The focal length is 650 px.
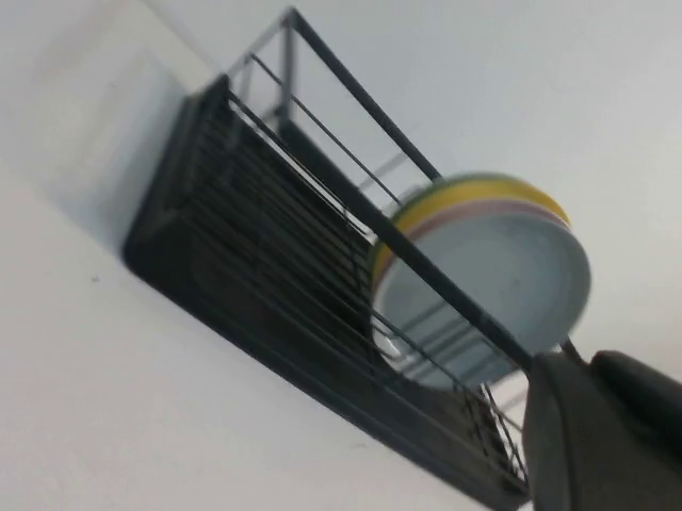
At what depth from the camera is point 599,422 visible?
0.284 ft

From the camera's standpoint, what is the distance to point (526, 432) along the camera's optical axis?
0.117 meters

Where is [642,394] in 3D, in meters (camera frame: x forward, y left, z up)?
(0.095, -0.043, -0.019)

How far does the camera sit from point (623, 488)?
0.227ft

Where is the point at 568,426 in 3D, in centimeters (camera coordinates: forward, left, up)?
(8.5, -2.9, -2.2)

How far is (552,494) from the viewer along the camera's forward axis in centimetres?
6.9

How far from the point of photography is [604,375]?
10.3 cm

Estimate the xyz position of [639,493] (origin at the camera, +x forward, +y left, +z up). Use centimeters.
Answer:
(6.8, -3.1, -2.4)

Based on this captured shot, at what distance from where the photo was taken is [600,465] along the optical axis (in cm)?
7.5

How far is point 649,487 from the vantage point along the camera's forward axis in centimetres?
7.0

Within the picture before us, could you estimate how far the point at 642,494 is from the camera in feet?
0.221

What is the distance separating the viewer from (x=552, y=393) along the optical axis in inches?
3.78
